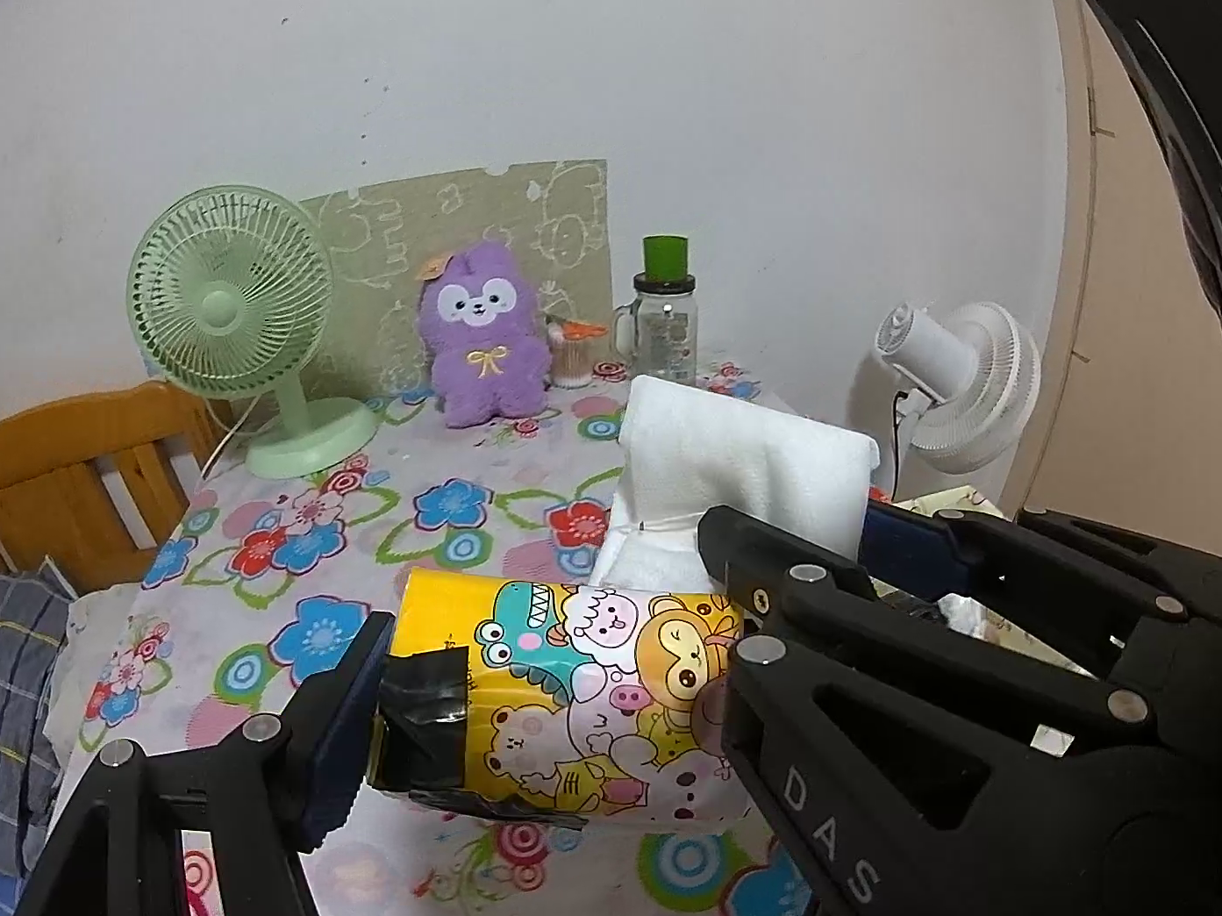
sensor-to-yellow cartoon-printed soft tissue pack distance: 9.6 cm.
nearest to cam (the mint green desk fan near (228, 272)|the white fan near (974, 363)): The mint green desk fan.
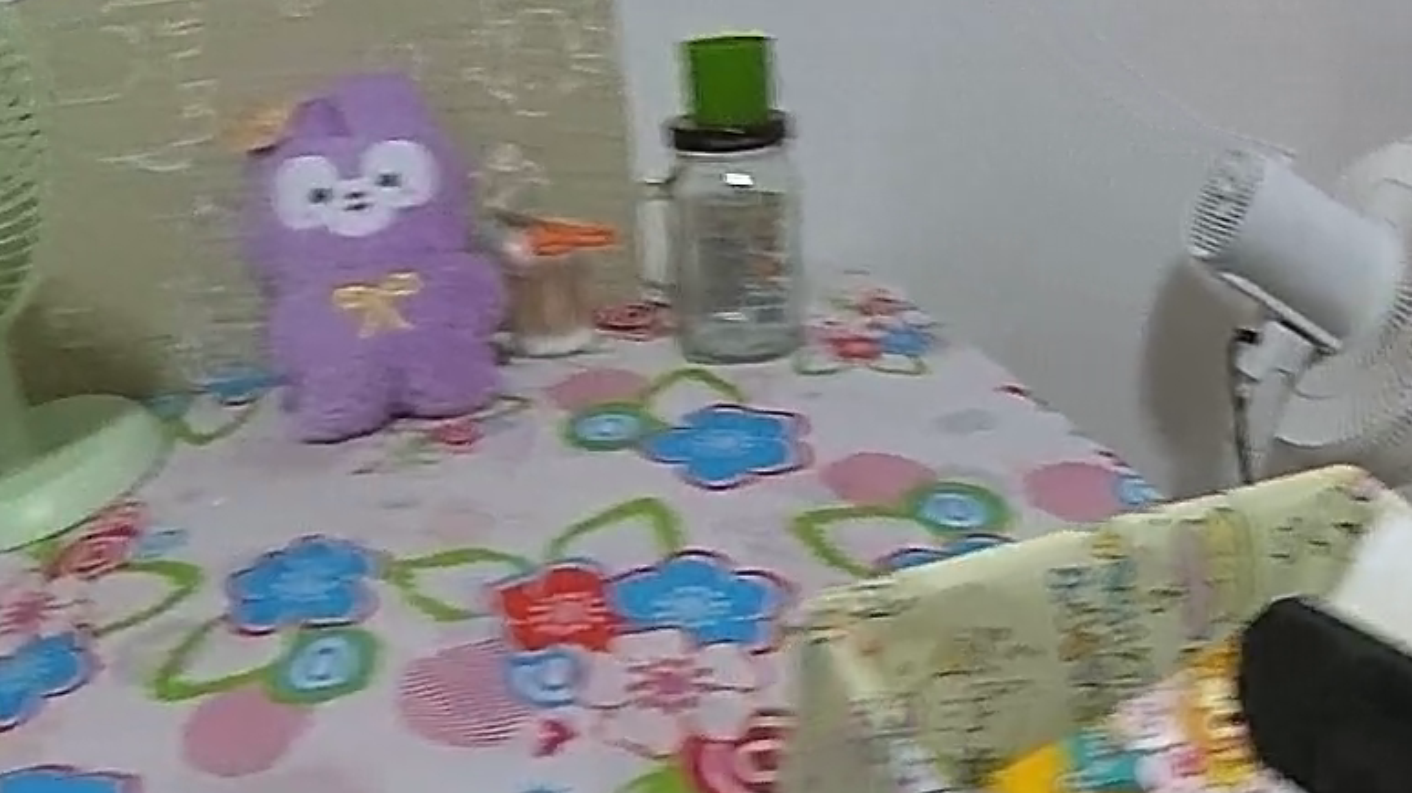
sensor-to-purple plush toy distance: 59.6 cm.
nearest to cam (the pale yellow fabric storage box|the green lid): The pale yellow fabric storage box.
